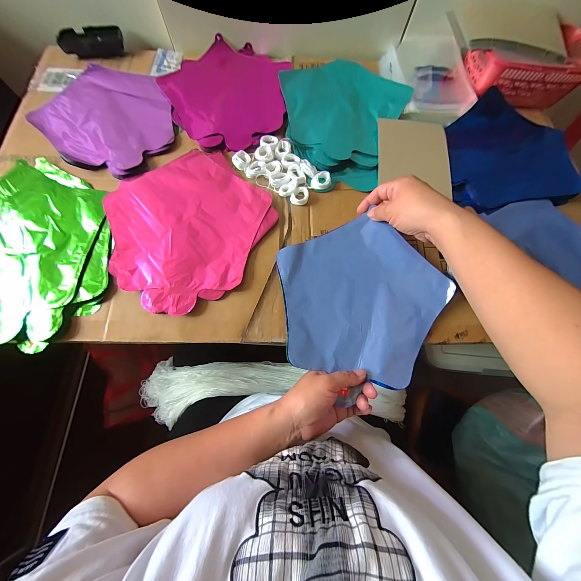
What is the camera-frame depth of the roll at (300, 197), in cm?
38.1
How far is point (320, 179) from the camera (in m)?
0.384
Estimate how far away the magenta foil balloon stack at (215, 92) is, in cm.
45.4
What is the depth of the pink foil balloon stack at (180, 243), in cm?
36.4
